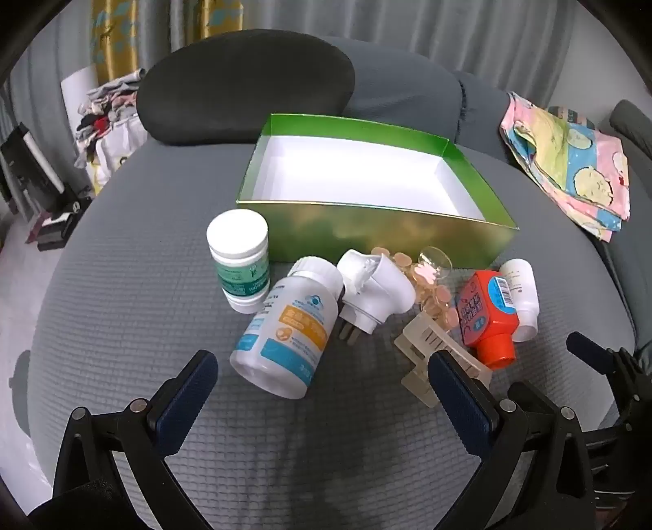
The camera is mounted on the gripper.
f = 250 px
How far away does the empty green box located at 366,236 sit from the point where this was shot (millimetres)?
about 205 millimetres
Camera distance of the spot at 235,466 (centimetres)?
about 12.6 centimetres
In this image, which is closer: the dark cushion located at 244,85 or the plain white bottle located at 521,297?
the plain white bottle
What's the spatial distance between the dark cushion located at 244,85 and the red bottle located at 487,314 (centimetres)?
about 44.3 centimetres
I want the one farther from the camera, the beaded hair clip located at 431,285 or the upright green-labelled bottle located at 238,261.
the beaded hair clip
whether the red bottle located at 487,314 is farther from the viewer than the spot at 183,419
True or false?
true
